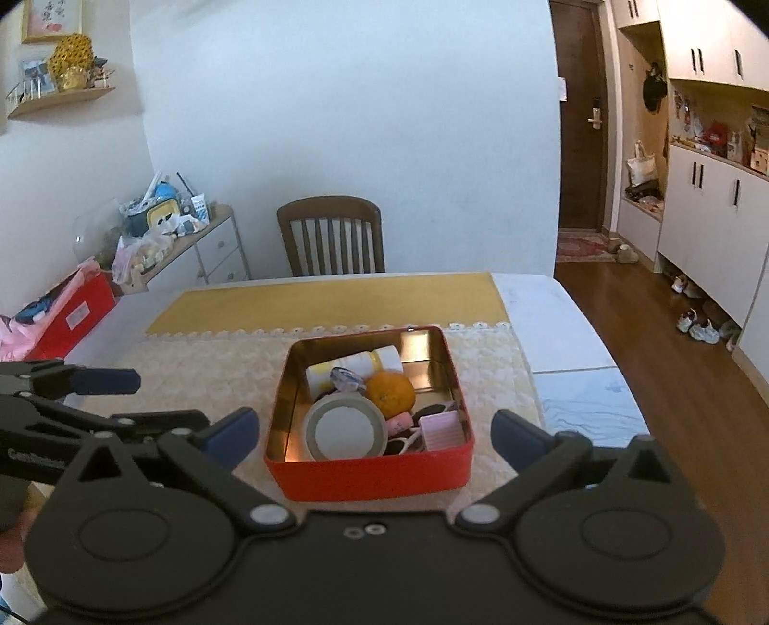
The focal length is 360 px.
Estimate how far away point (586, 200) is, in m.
2.526
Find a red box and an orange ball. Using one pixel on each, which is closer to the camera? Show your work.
Red box: pixel (426, 471), depth ≈ 28.2 cm
Orange ball: pixel (390, 391), depth ≈ 34.8 cm
Compare the depths: 28.2 < 34.8
Closer to the camera: red box
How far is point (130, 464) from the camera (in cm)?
6.1
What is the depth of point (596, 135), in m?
2.202
